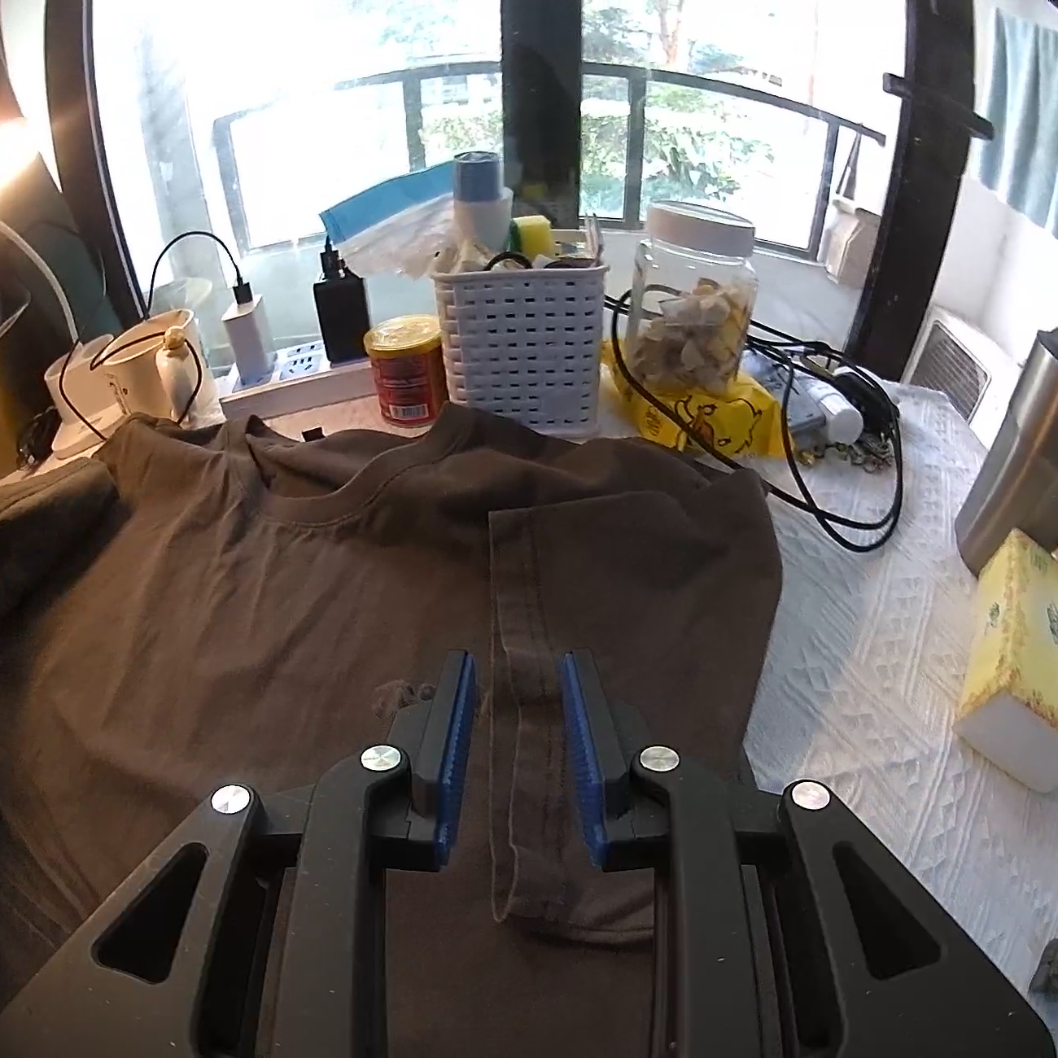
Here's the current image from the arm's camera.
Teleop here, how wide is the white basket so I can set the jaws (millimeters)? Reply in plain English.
The real width of the white basket is roughly 91 mm.

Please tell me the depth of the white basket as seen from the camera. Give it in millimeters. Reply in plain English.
The distance between the lens and the white basket is 266 mm.

